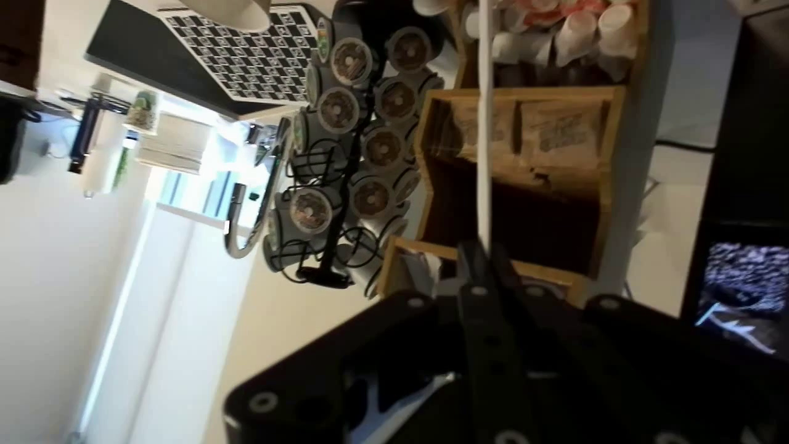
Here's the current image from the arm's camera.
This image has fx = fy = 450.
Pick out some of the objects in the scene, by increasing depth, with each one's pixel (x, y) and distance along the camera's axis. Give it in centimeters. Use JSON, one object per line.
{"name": "brown paper packet", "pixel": [555, 134], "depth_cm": 35.7}
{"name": "coffee pod", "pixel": [616, 25], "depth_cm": 37.9}
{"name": "coffee pod", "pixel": [576, 39], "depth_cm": 40.6}
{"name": "coffee pod", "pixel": [505, 48], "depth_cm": 44.1}
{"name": "wooden organizer box", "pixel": [561, 238], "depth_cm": 45.2}
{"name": "coffee pod", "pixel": [312, 210], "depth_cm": 49.3}
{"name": "coffee pod", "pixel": [370, 197], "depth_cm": 50.1}
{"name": "coffee pod", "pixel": [339, 111], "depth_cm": 50.2}
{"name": "coffee pod", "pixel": [384, 148], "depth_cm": 50.6}
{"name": "coffee pod", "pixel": [353, 63], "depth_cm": 50.6}
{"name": "coffee pod", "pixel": [396, 98], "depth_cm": 50.8}
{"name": "coffee pod", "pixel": [409, 49], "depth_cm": 51.1}
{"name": "coffee pod", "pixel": [364, 269], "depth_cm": 52.4}
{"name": "coffee pod", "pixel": [394, 223], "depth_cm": 52.8}
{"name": "coffee pod", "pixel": [324, 27], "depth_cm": 53.5}
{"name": "black and white mat", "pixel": [268, 66], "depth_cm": 74.0}

